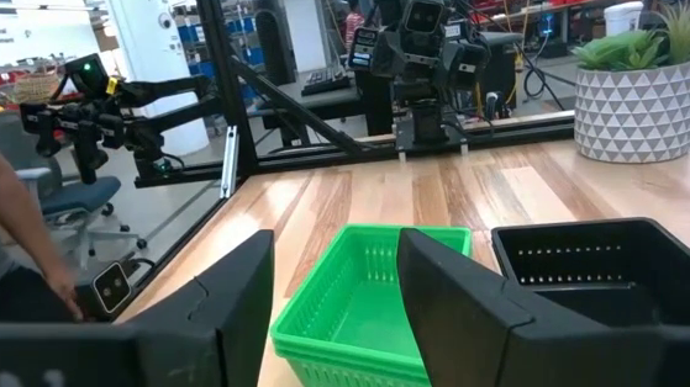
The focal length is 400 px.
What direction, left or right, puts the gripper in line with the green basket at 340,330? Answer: right
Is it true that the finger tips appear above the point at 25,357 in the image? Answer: yes
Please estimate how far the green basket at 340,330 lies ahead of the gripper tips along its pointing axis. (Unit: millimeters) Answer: about 170 millimeters
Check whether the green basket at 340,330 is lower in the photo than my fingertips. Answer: yes
